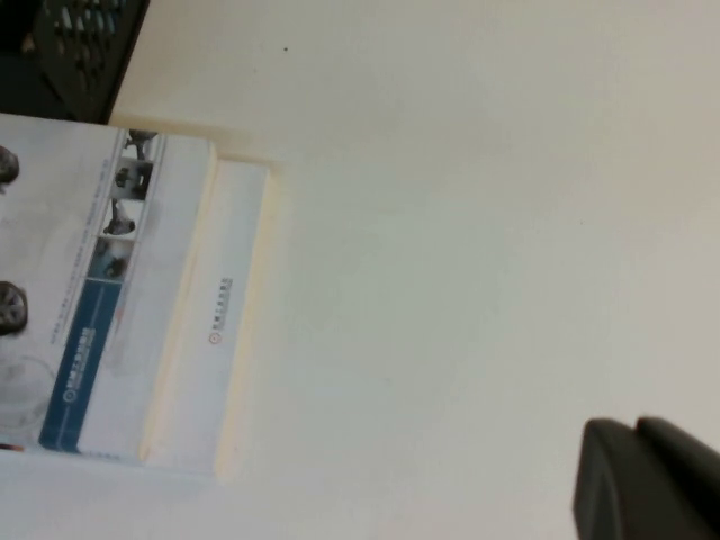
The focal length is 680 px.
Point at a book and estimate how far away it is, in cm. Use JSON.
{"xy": [104, 205], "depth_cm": 40.1}
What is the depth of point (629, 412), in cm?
38.5
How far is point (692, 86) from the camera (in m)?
0.461
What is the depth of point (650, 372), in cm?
39.3
